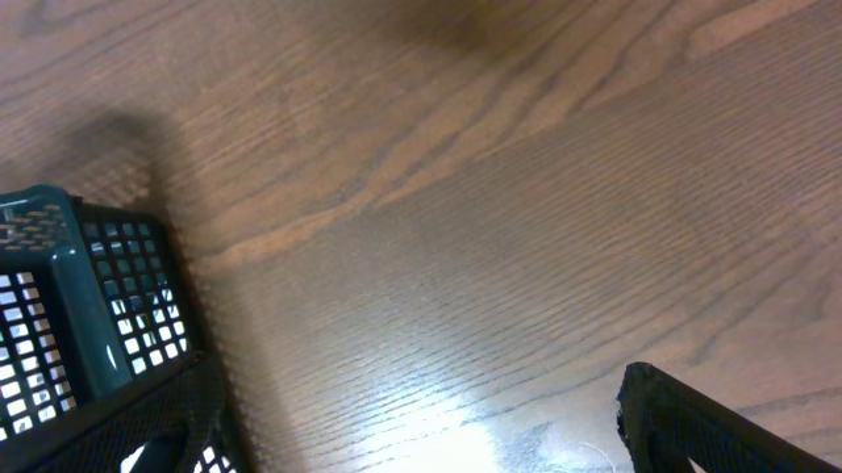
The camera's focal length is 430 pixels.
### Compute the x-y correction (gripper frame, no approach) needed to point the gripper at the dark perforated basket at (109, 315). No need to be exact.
174 mm left, 69 mm down

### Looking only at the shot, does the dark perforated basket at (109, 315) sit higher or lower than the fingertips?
Higher

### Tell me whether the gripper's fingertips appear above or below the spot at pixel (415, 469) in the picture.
Above

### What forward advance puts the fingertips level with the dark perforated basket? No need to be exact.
Approximately 124 mm

